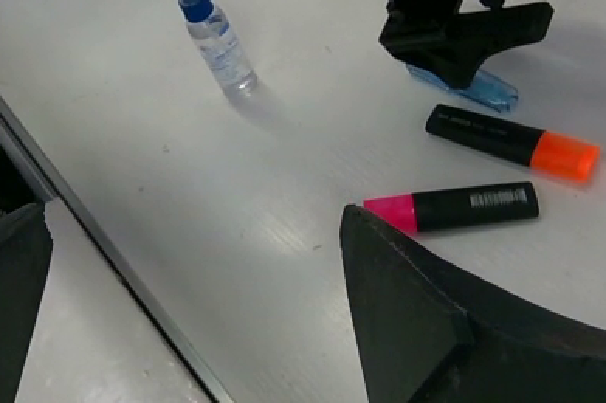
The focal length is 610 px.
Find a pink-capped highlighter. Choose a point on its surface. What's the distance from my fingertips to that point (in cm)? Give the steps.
Where the fingertips would meet: at (192, 219), depth ~ 14.9 cm
Pink-capped highlighter: at (451, 208), depth ~ 38.1 cm
Ahead = object depth - fingertip depth = 38.1 - 14.9 = 23.2 cm
Right of the fingertips ~ 15.4 cm
Down from the fingertips ~ 2.3 cm
Straight-line distance = sqrt(ahead**2 + right**2 + down**2) = sqrt(23.2**2 + 15.4**2 + 2.3**2) = 27.9 cm
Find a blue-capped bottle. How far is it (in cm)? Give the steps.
Position in the image: (216, 37)
Edge pixels: (194, 41), (229, 23)
Size in the image = sqrt((229 - 194)**2 + (41 - 23)**2) = 39 px
Physical size ~ 3.0 cm
Distance = focal length * physical size / size in the image = 610 * 3.0 / 39 = 46.9 cm
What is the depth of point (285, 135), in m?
0.477
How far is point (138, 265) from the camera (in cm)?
46.3
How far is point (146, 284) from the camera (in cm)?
45.2
